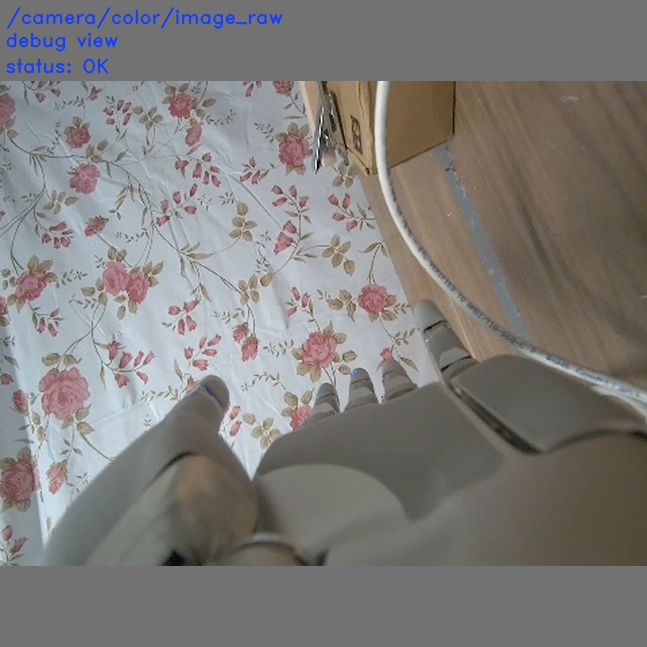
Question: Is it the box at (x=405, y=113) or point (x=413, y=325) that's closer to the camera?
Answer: I'd say the box at (x=405, y=113).

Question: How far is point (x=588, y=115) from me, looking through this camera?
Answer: Approximately 4.8 in.

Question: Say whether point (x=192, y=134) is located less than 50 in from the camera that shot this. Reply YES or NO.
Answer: YES

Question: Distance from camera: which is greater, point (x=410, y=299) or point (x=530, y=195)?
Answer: Point (x=410, y=299).

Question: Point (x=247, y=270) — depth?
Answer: About 20.4 in from the camera.

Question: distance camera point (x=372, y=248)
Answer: Looks like 19.8 in.

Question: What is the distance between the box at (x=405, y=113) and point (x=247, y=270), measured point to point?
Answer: Roughly 14.9 in.

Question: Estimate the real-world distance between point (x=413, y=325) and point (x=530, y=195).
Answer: About 12.8 in apart.

